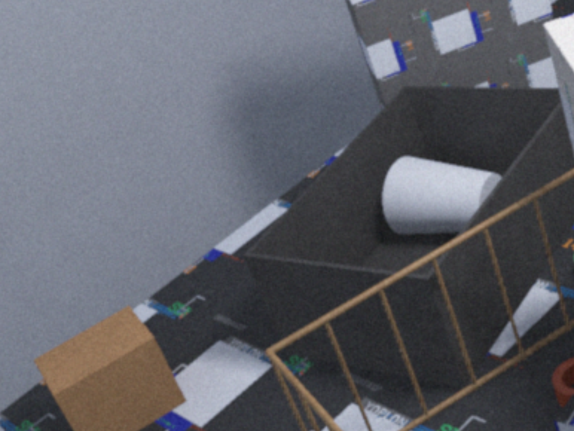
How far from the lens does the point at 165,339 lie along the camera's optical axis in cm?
119.7

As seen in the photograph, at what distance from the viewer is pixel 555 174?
1080 mm

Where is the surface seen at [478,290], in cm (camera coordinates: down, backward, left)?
(6.5, -98.3, -16.5)

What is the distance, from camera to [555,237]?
42.90 inches

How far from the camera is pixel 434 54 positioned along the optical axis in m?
1.227

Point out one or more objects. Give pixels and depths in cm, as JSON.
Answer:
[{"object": "cup", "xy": [433, 195], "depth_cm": 112.7}]

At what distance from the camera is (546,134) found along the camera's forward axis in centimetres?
105.9

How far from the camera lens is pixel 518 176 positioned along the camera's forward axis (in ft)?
3.356

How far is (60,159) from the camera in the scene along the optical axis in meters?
1.539

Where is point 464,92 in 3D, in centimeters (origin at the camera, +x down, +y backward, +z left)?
(-12.7, -117.7, -18.3)

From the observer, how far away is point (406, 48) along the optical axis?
121.9cm
